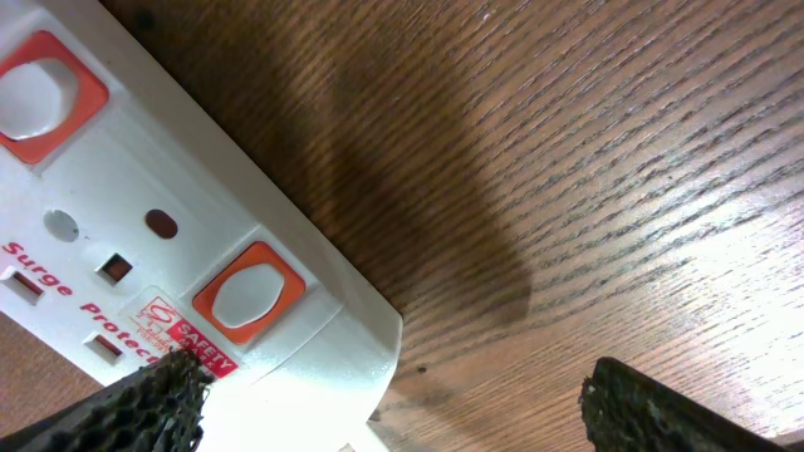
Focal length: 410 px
open gripper how much for the orange-red switch at pixel [258, 286]? A rough figure will do. Reply in plain English. Maybe 16 millimeters.
The orange-red switch at pixel [258, 286] — how long is it? A rough figure will do. Reply in plain English. My estimate is 22 millimeters.
What's the range from the camera to the orange-red switch at pixel [258, 286]? A rough figure will do. Reply in plain English. Approximately 90 millimeters.
